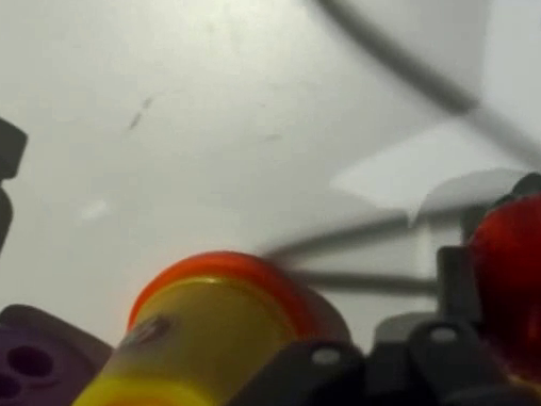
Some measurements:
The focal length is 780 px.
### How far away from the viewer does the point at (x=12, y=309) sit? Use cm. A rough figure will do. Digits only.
24

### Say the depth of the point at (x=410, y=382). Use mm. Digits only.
119

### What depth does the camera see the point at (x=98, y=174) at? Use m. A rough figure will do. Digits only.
0.22

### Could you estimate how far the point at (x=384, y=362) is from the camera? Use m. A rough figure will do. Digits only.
0.13

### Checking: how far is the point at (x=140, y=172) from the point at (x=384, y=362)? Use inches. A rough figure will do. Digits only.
4

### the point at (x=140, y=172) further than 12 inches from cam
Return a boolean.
False

